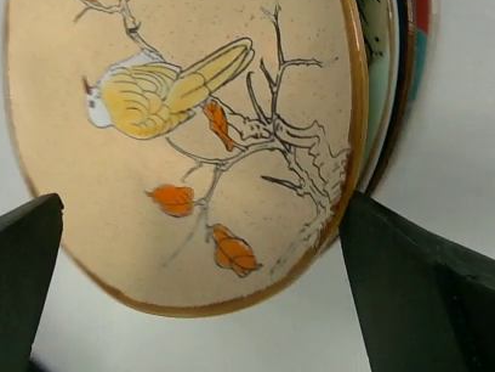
Question: After a 10 cm push forward along its pointing axis, is the end effector still shy of the tan plate at x=187, y=74?
Answer: No.

